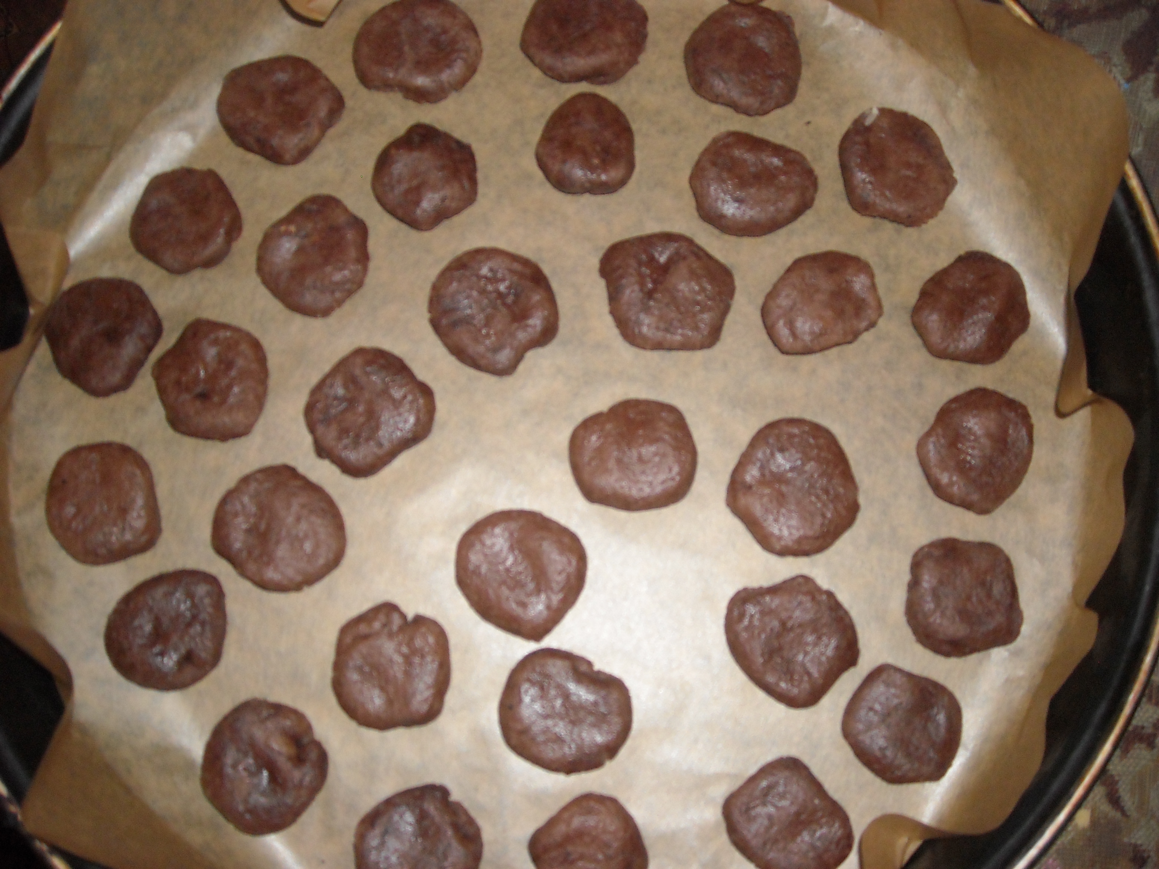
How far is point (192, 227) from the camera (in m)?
0.372
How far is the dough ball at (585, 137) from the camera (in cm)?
38.1
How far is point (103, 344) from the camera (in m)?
0.366
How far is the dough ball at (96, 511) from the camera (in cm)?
36.3
